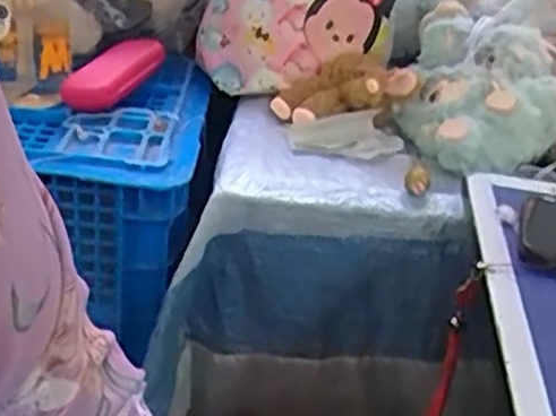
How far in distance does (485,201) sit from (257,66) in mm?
270

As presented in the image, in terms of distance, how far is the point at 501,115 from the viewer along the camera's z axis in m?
0.657

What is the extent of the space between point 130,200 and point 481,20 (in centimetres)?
40.4

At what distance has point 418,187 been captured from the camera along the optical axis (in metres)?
0.636

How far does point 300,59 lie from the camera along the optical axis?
2.443 feet

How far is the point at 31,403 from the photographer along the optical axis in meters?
0.329

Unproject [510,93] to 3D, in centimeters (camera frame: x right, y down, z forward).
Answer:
(19.4, -9.6, 65.8)

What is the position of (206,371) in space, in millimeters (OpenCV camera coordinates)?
(-65, 150, 724)

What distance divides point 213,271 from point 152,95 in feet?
0.662

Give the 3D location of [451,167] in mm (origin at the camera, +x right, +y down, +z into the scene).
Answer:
(149, -35, 678)

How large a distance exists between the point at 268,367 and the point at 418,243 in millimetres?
176

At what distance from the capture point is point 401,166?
2.255ft

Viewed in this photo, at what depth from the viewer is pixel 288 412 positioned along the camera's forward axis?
72.2 cm

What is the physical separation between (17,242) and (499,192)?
1.413ft

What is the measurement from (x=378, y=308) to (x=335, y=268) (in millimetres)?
57

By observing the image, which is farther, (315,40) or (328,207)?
(315,40)

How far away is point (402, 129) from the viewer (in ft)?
2.415

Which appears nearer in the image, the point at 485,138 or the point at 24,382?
the point at 24,382

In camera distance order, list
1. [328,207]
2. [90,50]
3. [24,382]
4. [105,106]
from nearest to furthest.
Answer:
[24,382], [328,207], [105,106], [90,50]

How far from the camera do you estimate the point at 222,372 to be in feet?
2.344

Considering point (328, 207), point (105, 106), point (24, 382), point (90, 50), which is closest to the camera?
point (24, 382)

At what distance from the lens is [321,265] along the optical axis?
2.131 feet

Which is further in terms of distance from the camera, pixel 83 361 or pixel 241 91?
pixel 241 91
